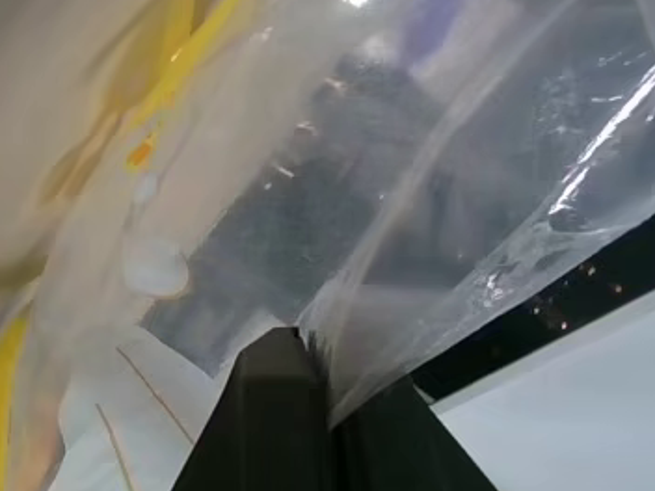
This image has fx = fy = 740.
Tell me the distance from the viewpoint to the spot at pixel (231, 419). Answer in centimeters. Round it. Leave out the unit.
7
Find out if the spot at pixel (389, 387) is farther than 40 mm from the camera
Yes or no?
Yes.
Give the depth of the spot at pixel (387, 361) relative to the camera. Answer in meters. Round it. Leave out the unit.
0.08
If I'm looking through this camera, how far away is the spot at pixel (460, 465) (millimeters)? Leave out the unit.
71
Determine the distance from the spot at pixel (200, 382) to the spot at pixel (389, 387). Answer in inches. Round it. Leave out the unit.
2
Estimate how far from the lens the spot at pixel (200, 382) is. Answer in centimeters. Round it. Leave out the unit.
12
